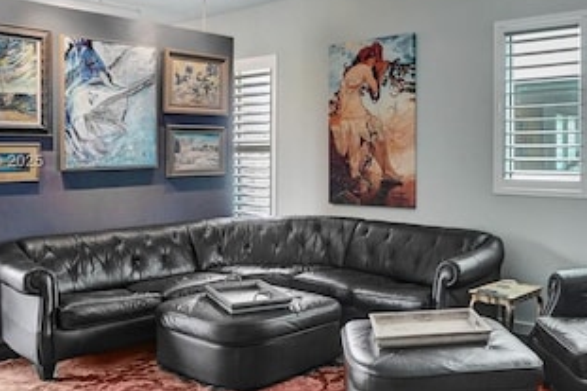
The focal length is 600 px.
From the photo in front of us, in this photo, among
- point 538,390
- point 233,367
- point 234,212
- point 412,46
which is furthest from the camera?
point 234,212

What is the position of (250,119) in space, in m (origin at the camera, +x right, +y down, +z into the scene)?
(-0.45, -0.85, 6.88)

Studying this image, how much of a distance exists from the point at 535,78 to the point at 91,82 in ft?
11.8

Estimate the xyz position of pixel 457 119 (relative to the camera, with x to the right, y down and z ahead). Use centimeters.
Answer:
(138, -63, 484)

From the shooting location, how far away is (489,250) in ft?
14.1

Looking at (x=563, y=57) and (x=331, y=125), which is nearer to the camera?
(x=563, y=57)

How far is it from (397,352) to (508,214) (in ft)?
7.07

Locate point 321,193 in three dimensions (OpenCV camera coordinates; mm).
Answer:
(307, -23, 6063)

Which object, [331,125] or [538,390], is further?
[331,125]

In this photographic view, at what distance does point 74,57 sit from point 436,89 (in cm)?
295

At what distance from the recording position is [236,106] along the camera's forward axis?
23.0 feet

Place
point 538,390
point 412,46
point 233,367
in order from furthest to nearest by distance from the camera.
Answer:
point 412,46 → point 233,367 → point 538,390

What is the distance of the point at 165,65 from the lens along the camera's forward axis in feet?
18.5

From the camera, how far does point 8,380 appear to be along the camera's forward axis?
13.9ft

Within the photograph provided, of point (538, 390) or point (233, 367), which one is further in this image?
point (233, 367)

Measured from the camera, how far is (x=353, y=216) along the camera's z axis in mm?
5749

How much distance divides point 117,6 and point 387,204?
12.9ft

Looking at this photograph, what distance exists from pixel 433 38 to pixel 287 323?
2733 mm

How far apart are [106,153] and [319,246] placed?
76.7 inches

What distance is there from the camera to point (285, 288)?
4703 mm

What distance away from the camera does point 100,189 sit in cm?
536

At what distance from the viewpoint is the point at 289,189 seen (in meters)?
6.41

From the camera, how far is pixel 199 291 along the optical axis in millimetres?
4574
